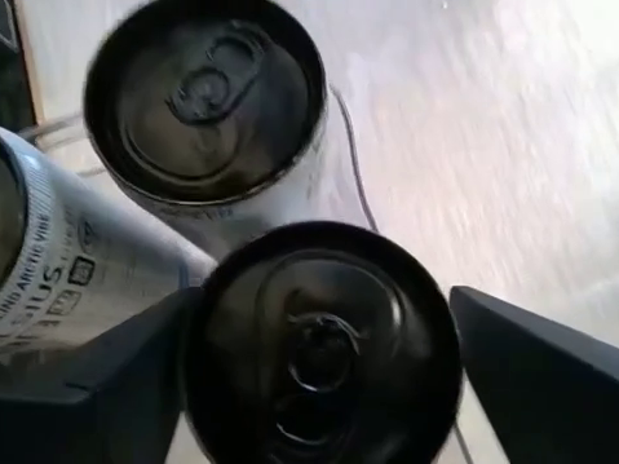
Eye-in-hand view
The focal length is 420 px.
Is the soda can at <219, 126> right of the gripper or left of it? left
